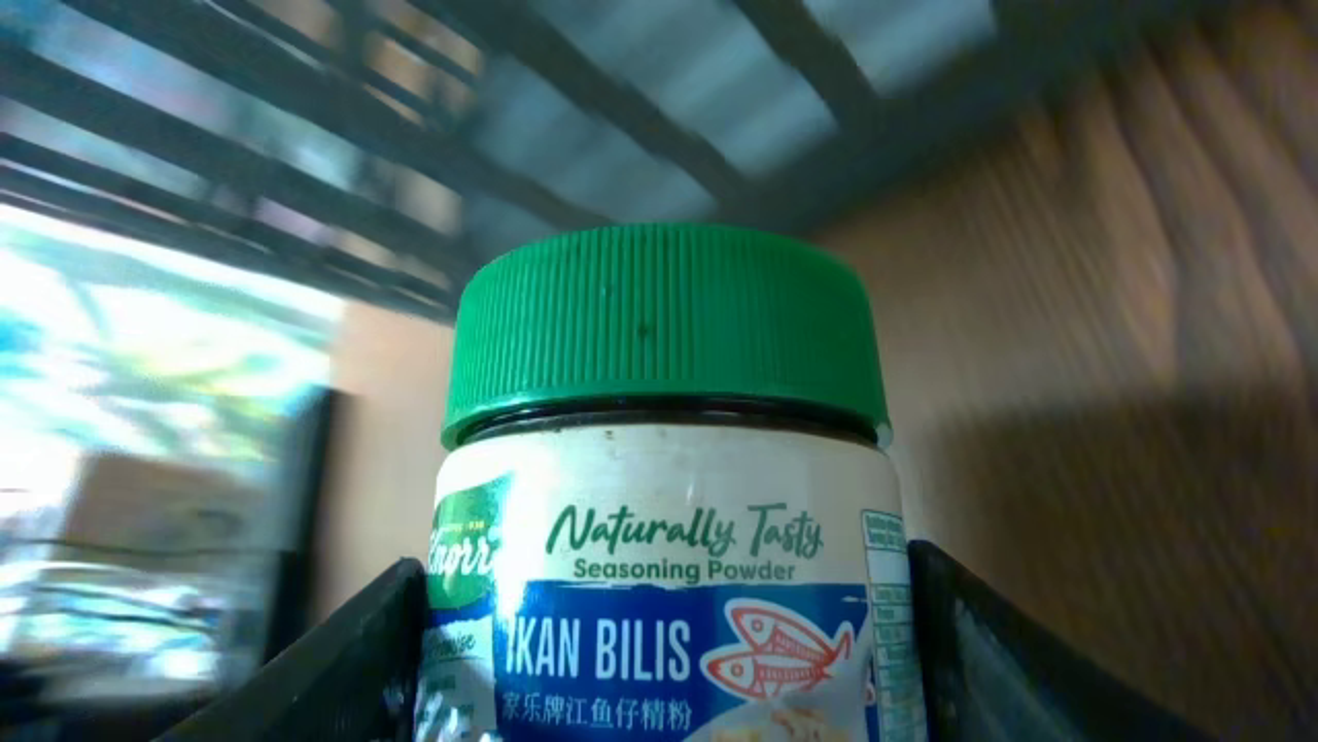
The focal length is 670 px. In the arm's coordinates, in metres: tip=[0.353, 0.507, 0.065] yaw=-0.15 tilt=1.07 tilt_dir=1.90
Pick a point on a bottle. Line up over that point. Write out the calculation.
Bottle: pixel (670, 578)
Spot straight below the gripper: (651, 613)
Gap right in the image ≈ 0.021 m
Gap up in the image ≈ 0.000 m
Image right, in the arm's axes = (cos(yaw), sin(yaw)) = (cos(-0.15), sin(-0.15)) = (0.989, -0.149)
Image up, in the arm's axes = (-sin(yaw), cos(yaw)) = (0.149, 0.989)
Move = gap right * image right + gap up * image up = 0.021 * (0.989, -0.149) + 0.000 * (0.149, 0.989) = (0.021, -0.003) m
Goal = tip + move = (0.353, 0.507) + (0.021, -0.003) = (0.374, 0.504) m
Length of the move = sqrt(0.021^2 + (-0.003)^2) = 0.021 m
Already lined up (within 0.02 m)? 0.021 >= 0.02, so no
